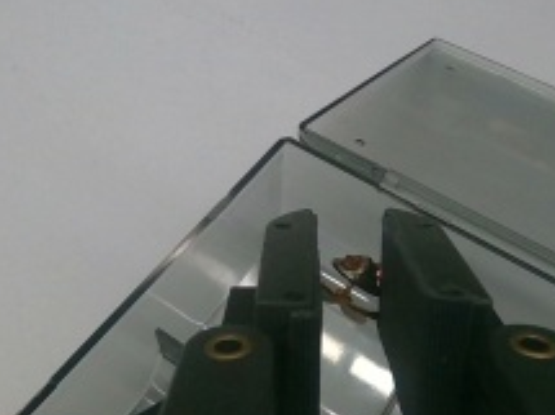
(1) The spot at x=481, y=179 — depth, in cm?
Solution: about 20.7 centimetres
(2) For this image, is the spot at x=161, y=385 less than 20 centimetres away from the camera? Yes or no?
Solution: yes
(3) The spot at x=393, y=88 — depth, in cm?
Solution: about 23.5 centimetres
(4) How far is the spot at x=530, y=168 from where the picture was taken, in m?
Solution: about 0.209 metres
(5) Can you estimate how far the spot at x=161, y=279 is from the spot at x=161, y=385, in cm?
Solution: about 4.0 centimetres
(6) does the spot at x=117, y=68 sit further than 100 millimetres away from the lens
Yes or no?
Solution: yes
